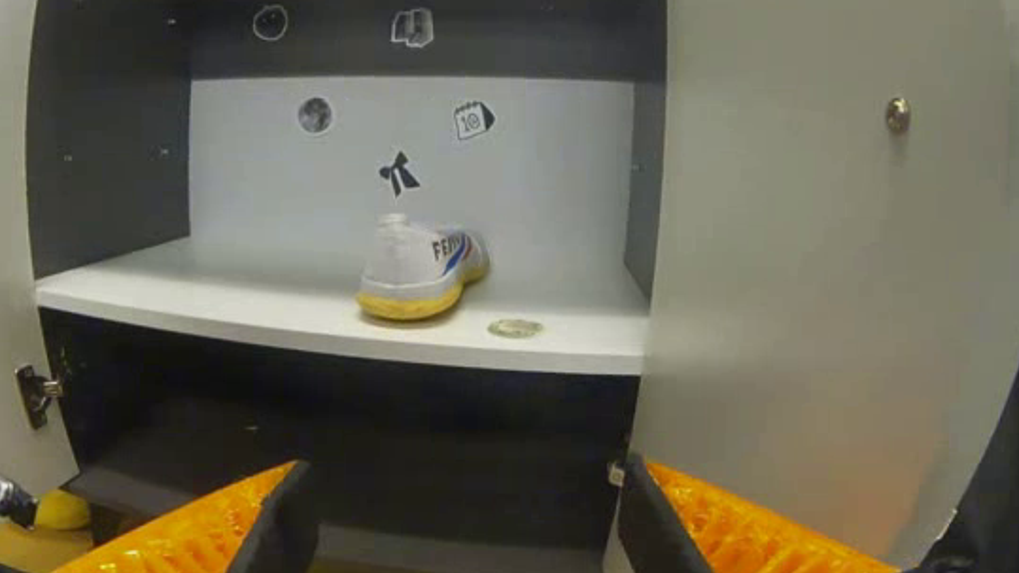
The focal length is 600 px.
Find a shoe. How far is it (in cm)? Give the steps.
Location: (428, 260)
Endpoints: (372, 261), (465, 285)
Apparent size = sqrt((465 - 372)^2 + (285 - 261)^2) = 96 px
Real size ≈ 6.8 cm
Depth = focal length * real size / apparent size = 600 * 6.8 / 96 = 42.5 cm
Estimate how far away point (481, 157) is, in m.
0.614
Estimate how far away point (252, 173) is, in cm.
63.9
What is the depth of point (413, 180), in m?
0.625
